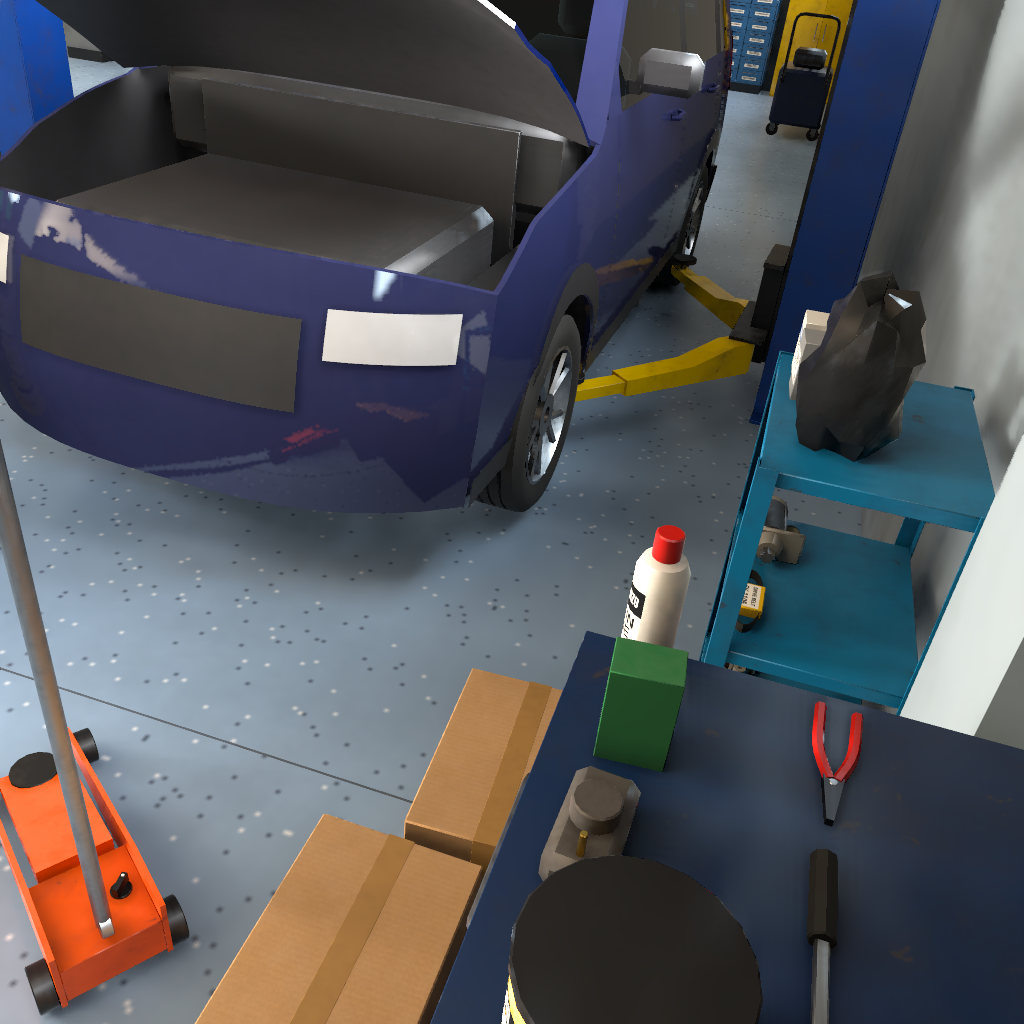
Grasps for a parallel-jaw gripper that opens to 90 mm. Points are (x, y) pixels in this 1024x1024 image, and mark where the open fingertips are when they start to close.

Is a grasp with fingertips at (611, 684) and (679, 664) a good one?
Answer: No

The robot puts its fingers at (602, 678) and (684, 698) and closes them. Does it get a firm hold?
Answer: Yes

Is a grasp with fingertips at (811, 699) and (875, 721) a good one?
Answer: No

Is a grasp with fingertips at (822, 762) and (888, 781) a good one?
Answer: No

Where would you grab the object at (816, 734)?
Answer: [[794, 740], [870, 776]]

